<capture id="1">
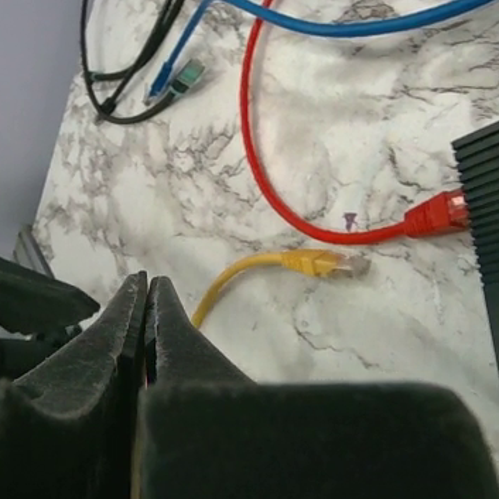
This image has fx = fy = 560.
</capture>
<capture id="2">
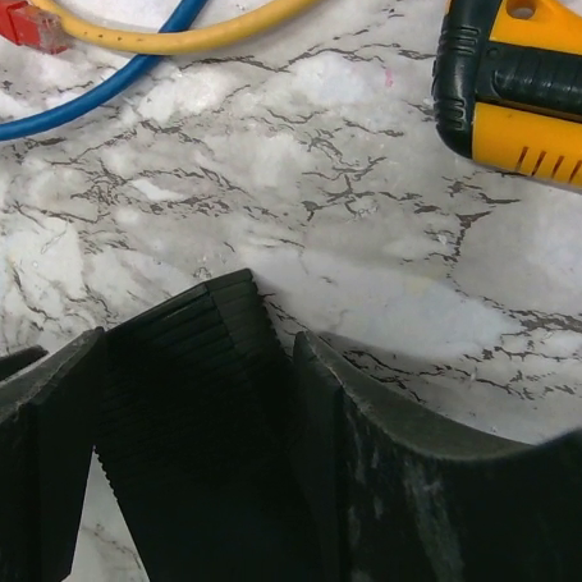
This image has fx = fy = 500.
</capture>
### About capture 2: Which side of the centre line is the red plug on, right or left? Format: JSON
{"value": "left"}

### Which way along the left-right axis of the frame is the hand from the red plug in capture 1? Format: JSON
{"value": "left"}

